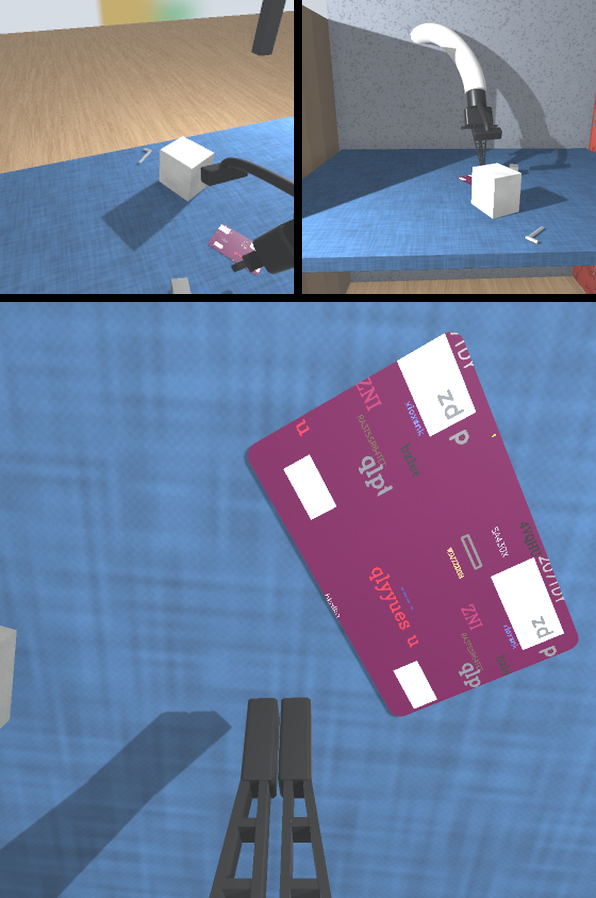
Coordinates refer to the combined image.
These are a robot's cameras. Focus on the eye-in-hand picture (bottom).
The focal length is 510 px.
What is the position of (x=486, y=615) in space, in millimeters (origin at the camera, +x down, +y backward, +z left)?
(4, -135, -50)

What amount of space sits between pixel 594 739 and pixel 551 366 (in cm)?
10.3

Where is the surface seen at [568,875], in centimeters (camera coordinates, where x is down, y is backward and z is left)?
(9.1, -17.0, -8.9)

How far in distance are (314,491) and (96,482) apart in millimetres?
54

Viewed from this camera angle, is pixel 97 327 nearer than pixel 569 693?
Yes

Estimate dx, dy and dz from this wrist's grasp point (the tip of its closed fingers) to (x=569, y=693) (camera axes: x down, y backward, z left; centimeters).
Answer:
(-0.1, -1.6, -8.0)

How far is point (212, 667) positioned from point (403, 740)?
6.0cm

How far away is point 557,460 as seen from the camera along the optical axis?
0.391 ft

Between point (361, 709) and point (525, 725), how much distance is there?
1.87 inches

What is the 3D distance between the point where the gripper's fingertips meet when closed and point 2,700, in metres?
0.09

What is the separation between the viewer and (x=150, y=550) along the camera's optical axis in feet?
0.44

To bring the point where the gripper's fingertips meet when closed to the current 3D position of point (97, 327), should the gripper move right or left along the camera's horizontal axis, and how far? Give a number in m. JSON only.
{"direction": "left", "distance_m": 0.040}

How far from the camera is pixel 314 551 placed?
13.1cm

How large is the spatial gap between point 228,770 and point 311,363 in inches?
4.68

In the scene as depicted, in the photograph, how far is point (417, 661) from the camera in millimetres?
141

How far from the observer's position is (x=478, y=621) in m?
0.14

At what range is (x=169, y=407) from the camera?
120 mm

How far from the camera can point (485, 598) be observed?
133 mm

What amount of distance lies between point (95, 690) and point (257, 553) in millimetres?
66

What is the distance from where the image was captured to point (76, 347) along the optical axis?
0.12 m

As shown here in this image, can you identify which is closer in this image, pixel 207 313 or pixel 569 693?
pixel 207 313

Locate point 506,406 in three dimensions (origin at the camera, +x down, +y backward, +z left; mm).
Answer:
(-44, -115, -47)

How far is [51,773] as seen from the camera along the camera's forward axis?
0.545ft

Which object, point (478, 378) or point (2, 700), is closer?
point (478, 378)
